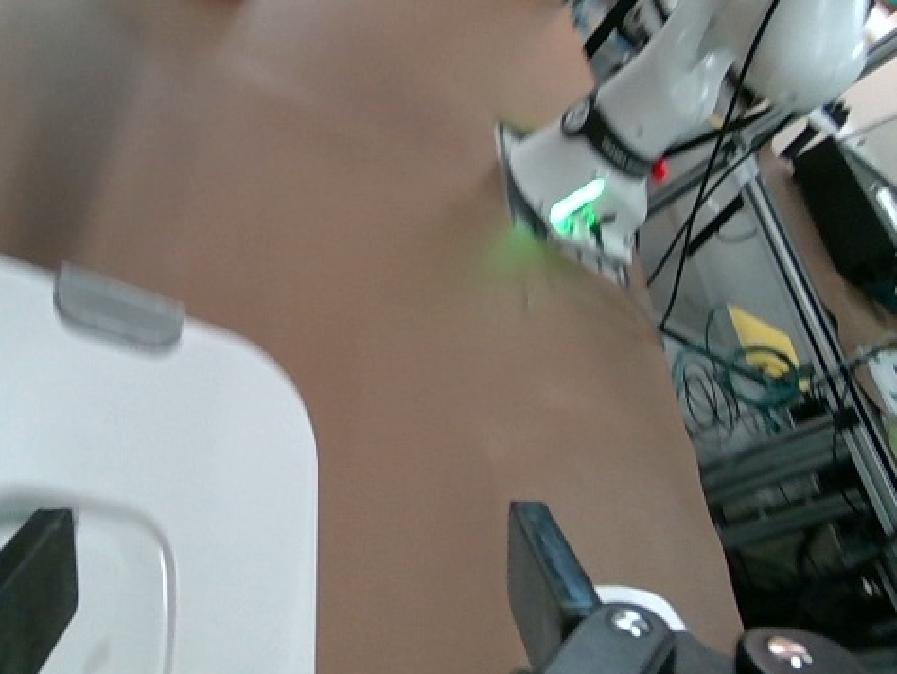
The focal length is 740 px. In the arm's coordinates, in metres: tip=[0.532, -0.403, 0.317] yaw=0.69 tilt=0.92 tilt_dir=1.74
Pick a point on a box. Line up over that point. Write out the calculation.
Box: pixel (169, 404)
Where the gripper would land: below the picture
Gap right in the picture ~ 0.024 m
Gap up in the picture ~ 0.106 m
Picture right, in the arm's axes = (cos(yaw), sin(yaw)) = (cos(0.69), sin(0.69)) = (0.771, 0.637)
Picture up, in the arm's axes = (-sin(yaw), cos(yaw)) = (-0.637, 0.771)
Move = gap right * picture right + gap up * picture up = 0.024 * (0.771, 0.637) + 0.106 * (-0.637, 0.771) = (-0.049, 0.097) m
Goal = tip + move = (0.532, -0.403) + (-0.049, 0.097) = (0.483, -0.306) m
Distance to move = sqrt((-0.049)**2 + 0.097**2) = 0.109 m
Lined up before the move (within 0.02 m)? 0.109 >= 0.02, so no
